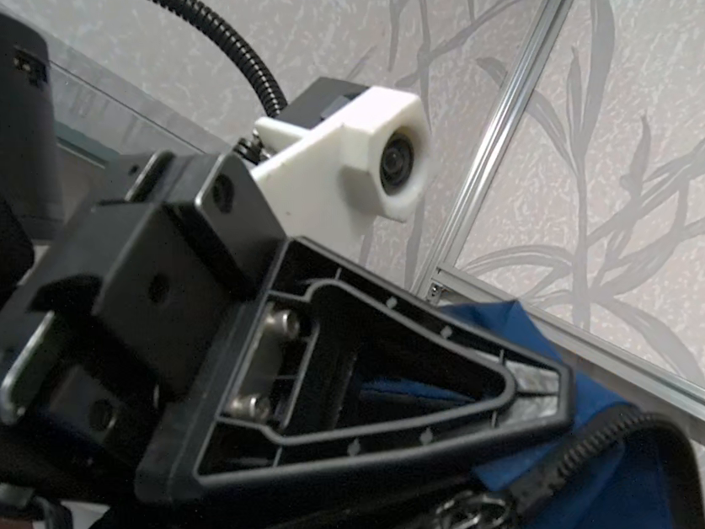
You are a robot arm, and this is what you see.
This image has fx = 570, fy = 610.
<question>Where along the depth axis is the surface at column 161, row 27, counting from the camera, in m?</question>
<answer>0.656 m</answer>
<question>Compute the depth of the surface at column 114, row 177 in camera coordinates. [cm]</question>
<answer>13.8 cm</answer>
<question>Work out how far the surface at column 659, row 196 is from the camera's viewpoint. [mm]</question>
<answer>675 mm</answer>
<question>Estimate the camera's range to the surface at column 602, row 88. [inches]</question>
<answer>31.1 in</answer>
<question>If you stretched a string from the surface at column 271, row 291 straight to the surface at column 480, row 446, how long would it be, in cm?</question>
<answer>5.9 cm</answer>
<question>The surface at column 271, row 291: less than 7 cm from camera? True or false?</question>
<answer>False</answer>
